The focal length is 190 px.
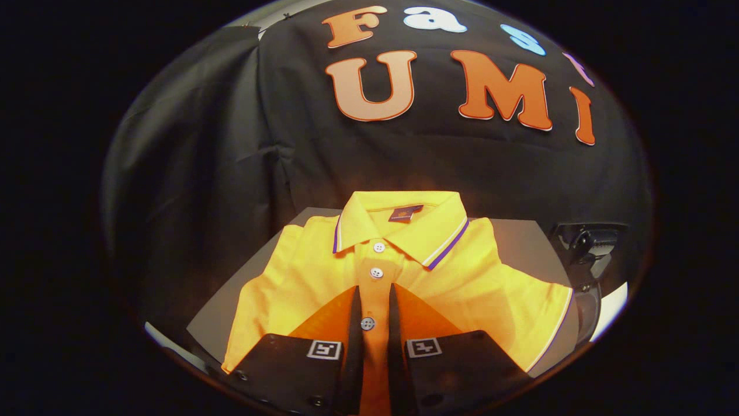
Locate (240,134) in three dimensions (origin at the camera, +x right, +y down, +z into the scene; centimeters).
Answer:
(-49.1, -32.8, 55.6)

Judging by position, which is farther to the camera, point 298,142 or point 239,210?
point 298,142

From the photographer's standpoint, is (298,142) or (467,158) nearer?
(467,158)

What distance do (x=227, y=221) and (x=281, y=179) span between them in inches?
12.25

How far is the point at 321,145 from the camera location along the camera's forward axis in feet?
2.35

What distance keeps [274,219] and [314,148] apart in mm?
383

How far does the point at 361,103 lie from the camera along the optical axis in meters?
0.57

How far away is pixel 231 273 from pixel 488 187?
41.82 inches

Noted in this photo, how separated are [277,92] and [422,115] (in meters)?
0.59

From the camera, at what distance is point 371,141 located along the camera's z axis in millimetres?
645

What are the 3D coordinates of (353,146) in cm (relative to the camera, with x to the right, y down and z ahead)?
(-6.2, -26.2, 68.1)

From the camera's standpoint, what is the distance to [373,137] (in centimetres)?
63.4

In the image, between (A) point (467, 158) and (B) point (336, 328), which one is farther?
(A) point (467, 158)

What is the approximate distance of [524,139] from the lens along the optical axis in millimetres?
441

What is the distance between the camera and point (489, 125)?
467mm

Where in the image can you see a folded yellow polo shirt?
[464,271]

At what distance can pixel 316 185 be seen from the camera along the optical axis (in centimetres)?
82.5

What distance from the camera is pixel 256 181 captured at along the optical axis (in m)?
0.65
